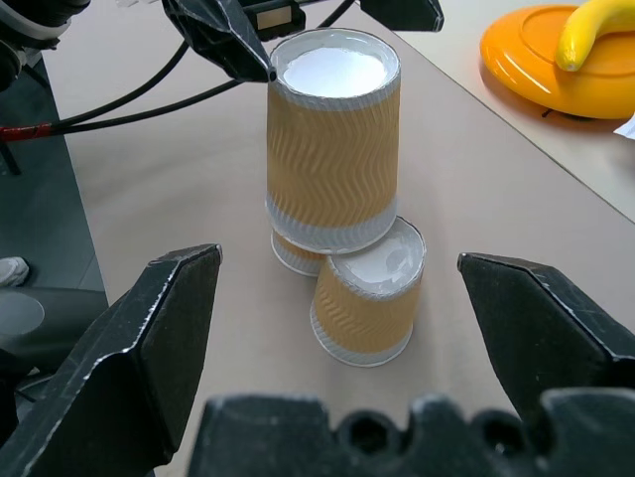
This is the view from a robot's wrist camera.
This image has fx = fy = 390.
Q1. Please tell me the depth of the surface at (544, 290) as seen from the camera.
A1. 7.0 cm

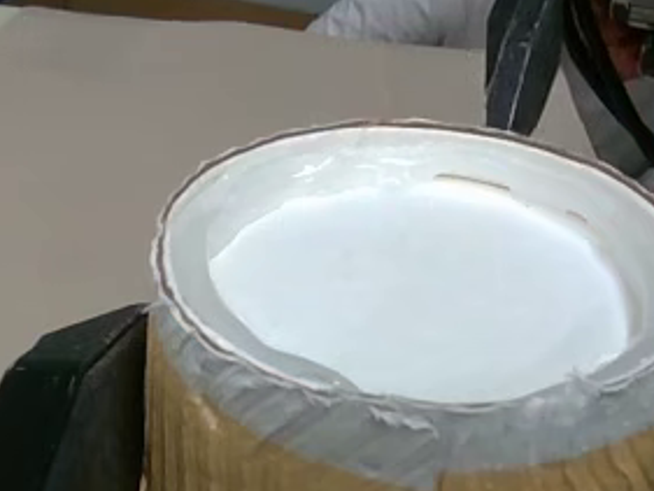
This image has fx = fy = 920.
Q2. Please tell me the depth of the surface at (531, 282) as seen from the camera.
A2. 9.5 cm

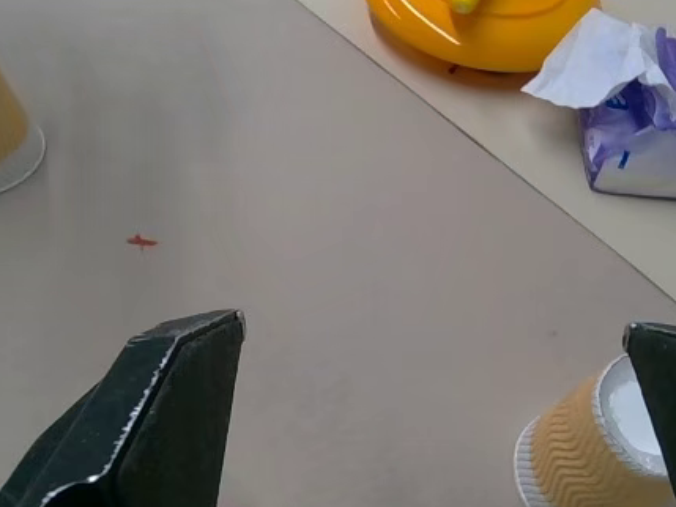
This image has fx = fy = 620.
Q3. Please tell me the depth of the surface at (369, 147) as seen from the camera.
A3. 43.2 cm

